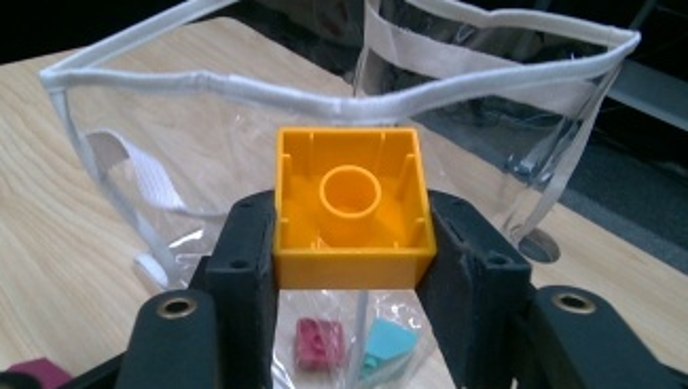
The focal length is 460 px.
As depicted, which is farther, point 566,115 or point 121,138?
point 566,115

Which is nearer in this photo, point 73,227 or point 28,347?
point 28,347

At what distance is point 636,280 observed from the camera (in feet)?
1.44

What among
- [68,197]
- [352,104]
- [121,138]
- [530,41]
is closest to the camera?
[352,104]

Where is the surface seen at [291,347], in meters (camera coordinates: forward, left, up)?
(0.310, 0.036, -0.104)

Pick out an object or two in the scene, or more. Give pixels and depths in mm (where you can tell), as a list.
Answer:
- red block [322, 345]: 303 mm
- orange block [350, 204]

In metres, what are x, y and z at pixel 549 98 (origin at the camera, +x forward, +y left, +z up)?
(0.325, -0.140, 0.066)

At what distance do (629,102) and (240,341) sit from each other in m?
2.06

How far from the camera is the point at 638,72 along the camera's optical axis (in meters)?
1.74

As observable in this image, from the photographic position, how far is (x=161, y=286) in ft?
1.04

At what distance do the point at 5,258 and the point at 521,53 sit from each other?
0.39 meters

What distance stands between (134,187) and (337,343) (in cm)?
16.4

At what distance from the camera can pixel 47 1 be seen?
124.7 cm

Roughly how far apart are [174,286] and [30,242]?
12.9 cm

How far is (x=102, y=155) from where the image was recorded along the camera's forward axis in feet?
0.81

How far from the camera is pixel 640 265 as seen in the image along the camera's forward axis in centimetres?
45.4

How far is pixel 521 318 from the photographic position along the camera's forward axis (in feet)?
0.23

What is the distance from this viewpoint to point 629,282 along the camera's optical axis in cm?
43.4
